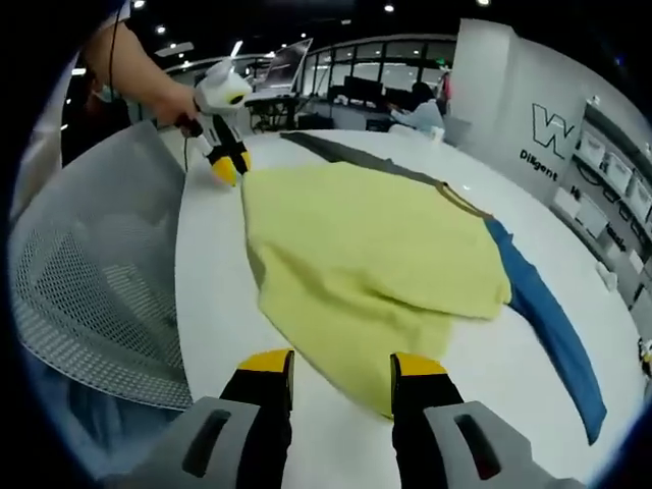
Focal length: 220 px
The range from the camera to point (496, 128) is 161.7 centimeters.
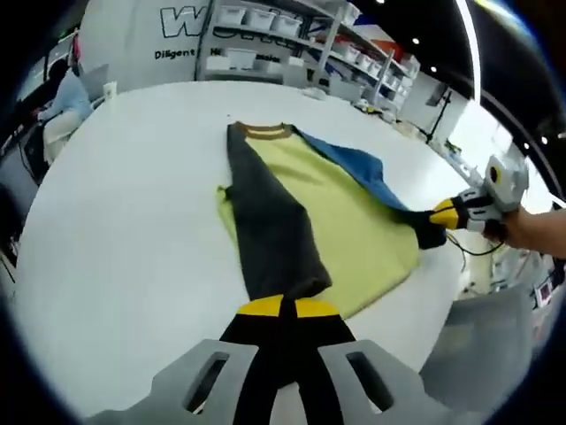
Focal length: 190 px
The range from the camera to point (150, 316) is 10.8 centimeters.
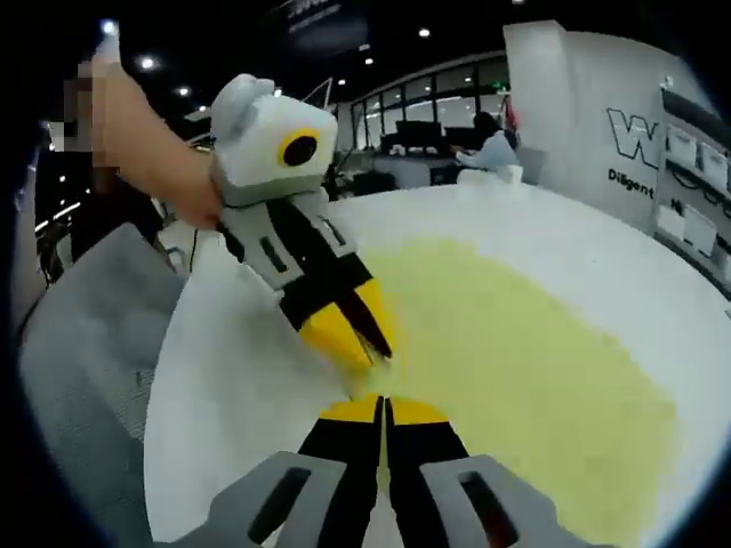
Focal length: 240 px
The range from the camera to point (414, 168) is 207.0 centimeters.
